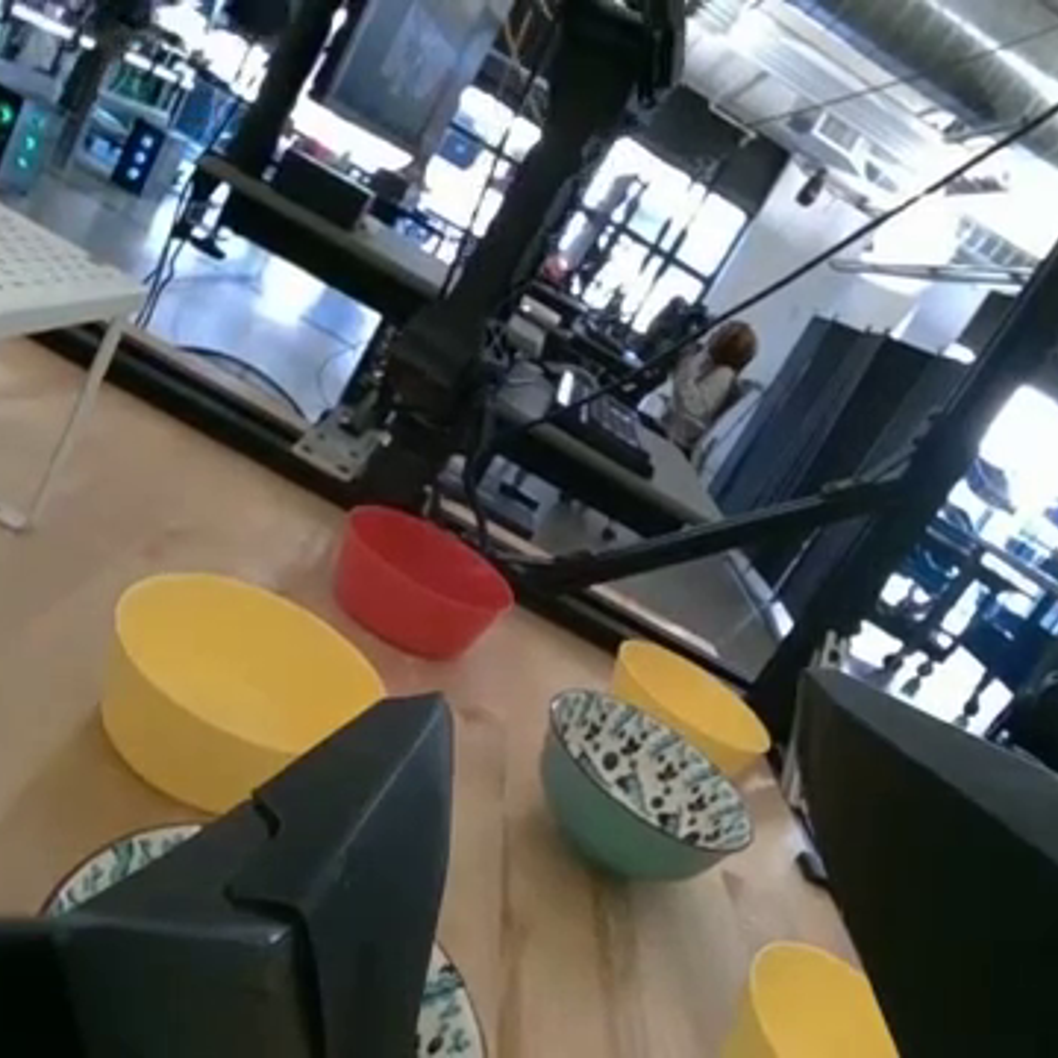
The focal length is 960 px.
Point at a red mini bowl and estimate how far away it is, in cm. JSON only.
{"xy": [424, 592], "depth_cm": 55.5}
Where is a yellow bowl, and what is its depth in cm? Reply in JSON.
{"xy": [242, 677], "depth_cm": 42.3}
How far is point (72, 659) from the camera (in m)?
0.394
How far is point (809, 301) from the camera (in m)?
5.050
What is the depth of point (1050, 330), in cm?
72.0
